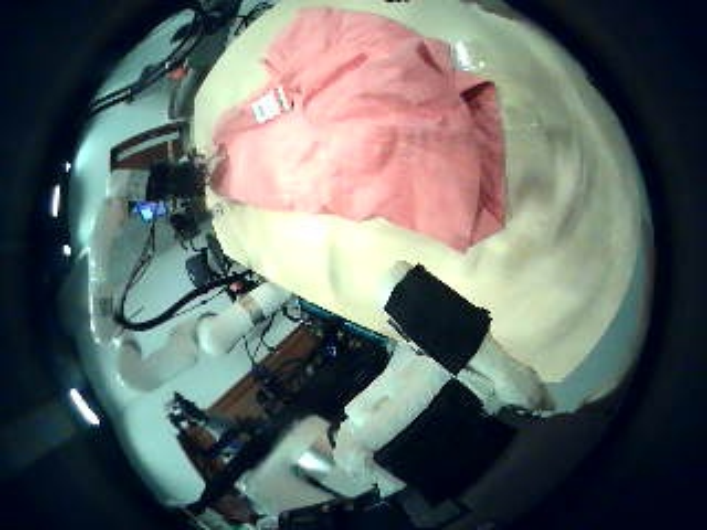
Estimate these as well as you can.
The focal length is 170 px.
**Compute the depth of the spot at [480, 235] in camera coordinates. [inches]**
4.6

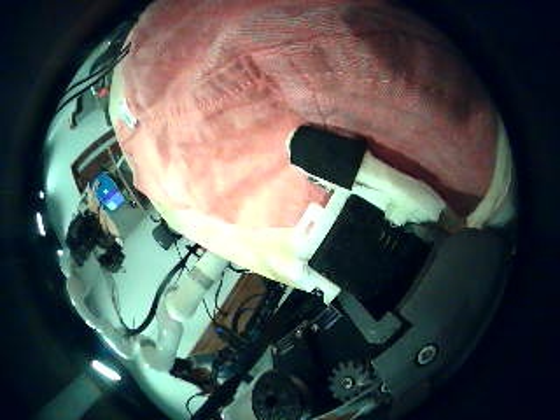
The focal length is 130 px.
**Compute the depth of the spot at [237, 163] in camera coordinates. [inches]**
4.2

